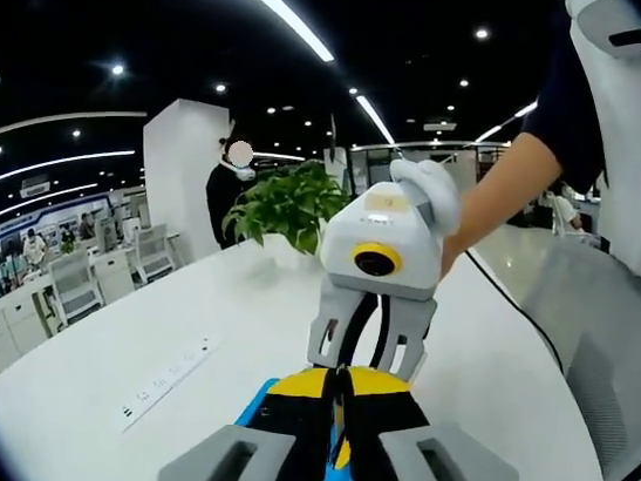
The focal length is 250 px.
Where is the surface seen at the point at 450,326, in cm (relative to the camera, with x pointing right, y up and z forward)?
(22.5, -14.8, 36.8)

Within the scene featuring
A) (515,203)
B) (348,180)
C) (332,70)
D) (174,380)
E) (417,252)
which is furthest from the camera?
(332,70)

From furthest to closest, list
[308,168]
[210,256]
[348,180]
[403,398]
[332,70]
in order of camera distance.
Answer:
[332,70] → [348,180] → [210,256] → [308,168] → [403,398]

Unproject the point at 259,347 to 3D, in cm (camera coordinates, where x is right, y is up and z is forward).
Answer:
(-10.7, -18.2, 38.8)

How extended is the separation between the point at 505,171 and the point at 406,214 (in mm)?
178

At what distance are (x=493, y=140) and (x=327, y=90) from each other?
13.839 ft

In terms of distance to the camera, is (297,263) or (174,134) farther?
(174,134)

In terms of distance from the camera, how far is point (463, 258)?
2.253 ft

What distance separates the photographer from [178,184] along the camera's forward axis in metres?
2.701

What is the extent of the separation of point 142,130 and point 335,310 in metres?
4.815

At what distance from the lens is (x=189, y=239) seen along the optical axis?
278.2cm

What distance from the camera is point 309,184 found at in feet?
2.454

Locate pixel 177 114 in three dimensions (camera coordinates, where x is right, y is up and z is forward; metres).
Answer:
(-1.915, 1.695, 2.577)

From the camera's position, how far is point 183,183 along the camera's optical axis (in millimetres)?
2704

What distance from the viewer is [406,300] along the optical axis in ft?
0.517

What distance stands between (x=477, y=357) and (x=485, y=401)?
9.0cm

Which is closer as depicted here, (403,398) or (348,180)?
(403,398)

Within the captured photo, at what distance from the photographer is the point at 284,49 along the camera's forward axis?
8.068 ft

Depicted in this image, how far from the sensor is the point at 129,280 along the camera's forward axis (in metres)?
1.891

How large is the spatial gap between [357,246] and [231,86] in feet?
13.117

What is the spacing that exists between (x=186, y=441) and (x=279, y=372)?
17.5cm

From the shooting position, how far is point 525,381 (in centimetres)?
19.6
